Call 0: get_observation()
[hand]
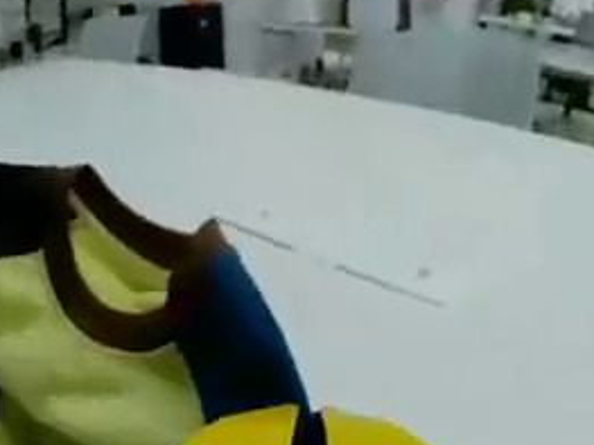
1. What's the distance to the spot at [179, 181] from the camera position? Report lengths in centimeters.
64.9
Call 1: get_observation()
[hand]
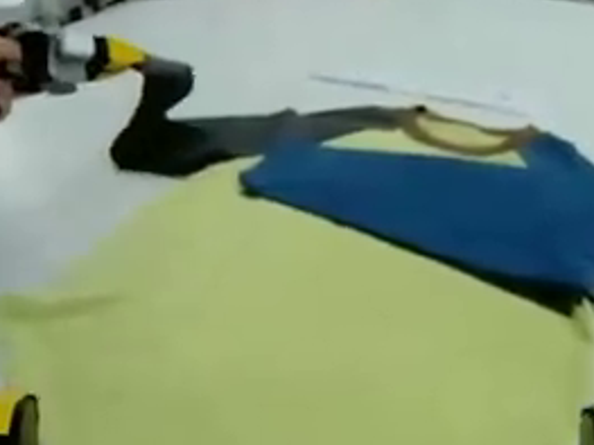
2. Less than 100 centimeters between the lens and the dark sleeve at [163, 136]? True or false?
True.
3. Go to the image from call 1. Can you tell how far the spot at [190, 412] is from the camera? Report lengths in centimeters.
23.5
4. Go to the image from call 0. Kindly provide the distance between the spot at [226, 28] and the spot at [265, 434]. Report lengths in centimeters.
311.5
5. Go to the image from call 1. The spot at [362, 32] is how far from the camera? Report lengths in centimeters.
76.3
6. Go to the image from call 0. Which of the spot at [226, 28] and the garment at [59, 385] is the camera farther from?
spot at [226, 28]
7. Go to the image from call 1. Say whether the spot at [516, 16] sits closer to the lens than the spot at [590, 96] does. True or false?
False.
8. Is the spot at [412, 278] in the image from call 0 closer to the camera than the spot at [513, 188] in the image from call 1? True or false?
False.
